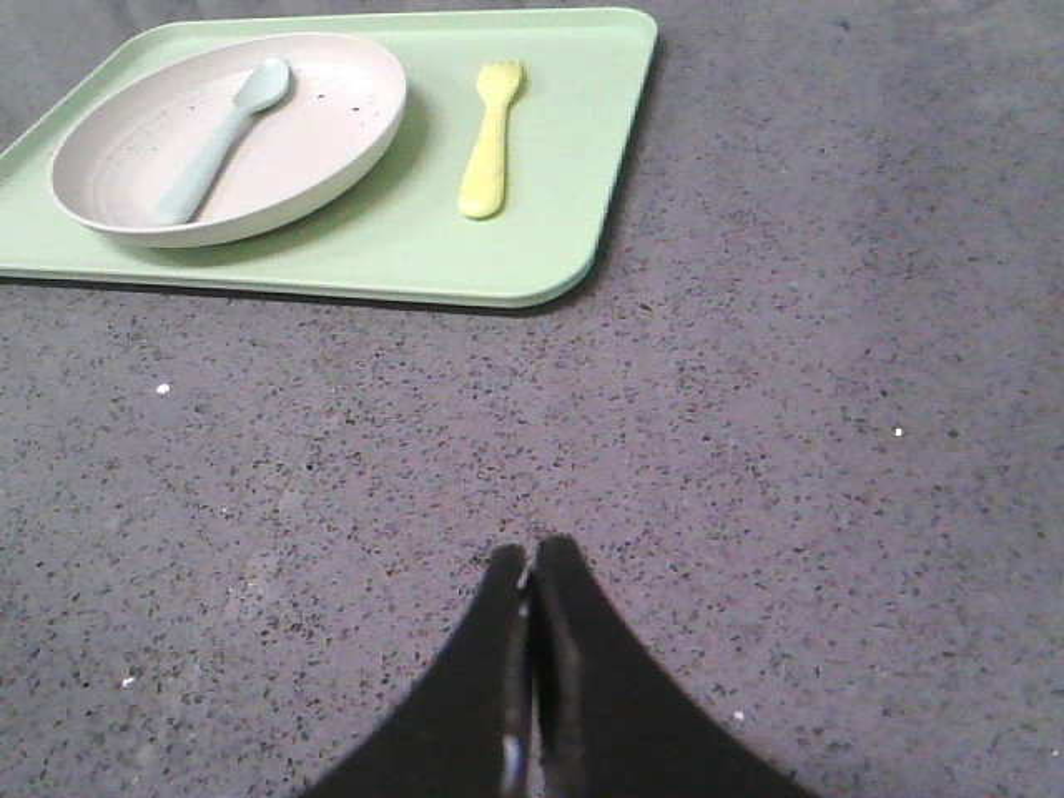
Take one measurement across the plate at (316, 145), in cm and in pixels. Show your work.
Real size ≈ 19.0 cm
Edges: (56, 198), (406, 89)
Size in pixels = √((406 - 56)² + (198 - 89)²) = 367 px
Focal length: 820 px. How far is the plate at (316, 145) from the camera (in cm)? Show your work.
Distance from the camera = focal length · real size / size in pixels = 820 · 19.0 / 367 = 42.5 cm
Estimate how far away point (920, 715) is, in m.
0.225
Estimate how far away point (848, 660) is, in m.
0.238
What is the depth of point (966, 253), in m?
0.342
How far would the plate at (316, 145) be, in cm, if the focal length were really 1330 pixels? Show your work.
Distance from the camera = focal length · real size / size in pixels = 1330 · 19.0 / 367 = 68.9 cm
